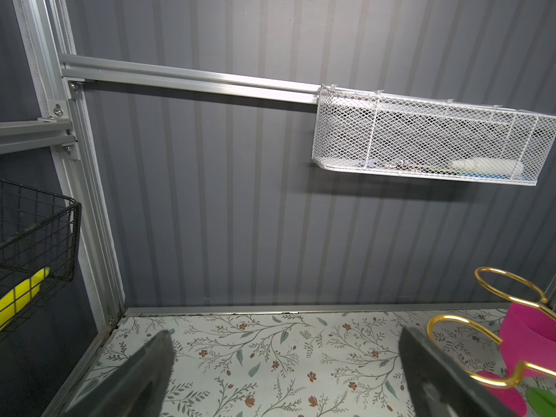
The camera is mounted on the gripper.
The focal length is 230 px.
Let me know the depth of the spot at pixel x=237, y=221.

52.2 centimeters

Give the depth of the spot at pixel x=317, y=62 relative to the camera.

41.9 centimeters

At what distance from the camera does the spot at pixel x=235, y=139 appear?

45.8 centimeters

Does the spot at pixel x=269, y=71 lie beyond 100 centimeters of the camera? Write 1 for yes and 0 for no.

0

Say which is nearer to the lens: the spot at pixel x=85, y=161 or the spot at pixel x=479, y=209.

The spot at pixel x=85, y=161

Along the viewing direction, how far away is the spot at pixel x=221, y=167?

47.6 centimeters

